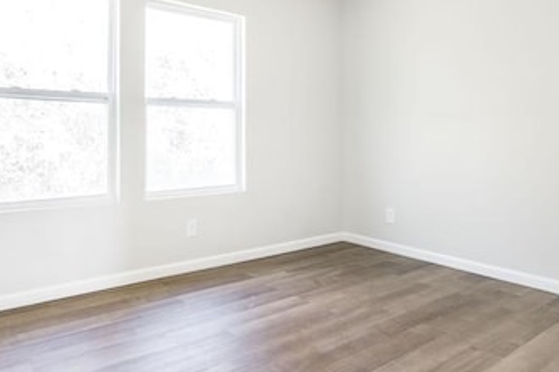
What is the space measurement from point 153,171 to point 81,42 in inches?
42.7

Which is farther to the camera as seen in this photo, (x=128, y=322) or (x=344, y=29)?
(x=344, y=29)

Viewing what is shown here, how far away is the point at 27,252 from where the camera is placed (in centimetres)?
293

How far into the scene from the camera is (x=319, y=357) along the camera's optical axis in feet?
7.54

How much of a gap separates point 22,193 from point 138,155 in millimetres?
791

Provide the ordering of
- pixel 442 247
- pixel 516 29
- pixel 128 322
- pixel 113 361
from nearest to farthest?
pixel 113 361 → pixel 128 322 → pixel 516 29 → pixel 442 247

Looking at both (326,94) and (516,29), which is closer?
(516,29)

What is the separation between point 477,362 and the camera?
7.37 feet

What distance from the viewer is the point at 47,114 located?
2971mm

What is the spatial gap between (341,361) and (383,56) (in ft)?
9.69

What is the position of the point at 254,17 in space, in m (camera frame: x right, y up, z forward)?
(-0.23, 1.55, 3.92)

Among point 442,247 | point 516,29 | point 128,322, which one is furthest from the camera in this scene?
point 442,247

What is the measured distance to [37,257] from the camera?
9.75ft

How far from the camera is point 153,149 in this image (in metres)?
3.51

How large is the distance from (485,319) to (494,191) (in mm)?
1127

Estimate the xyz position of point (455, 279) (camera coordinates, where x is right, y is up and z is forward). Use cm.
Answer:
(136, -70, 351)

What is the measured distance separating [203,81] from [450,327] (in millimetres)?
2618

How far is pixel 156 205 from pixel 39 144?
3.05 feet

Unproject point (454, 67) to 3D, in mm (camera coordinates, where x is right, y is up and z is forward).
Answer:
(1470, 1009, 3633)

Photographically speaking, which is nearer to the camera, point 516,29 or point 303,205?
point 516,29

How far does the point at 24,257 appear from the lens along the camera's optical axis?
2922 millimetres

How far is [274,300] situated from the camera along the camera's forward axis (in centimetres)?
306

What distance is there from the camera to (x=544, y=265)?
3244 mm
